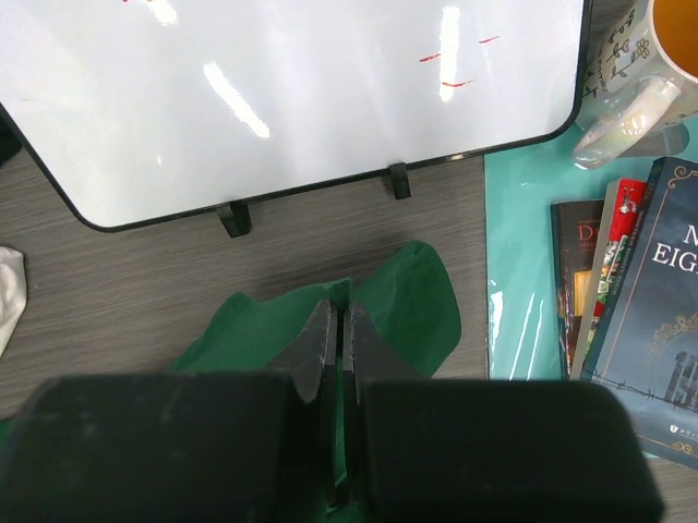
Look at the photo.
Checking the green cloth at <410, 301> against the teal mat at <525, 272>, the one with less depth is the green cloth.
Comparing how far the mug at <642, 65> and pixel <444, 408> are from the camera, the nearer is pixel <444, 408>.
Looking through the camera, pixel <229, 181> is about 34.5 cm away.
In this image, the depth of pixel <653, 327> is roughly 30.5 cm.
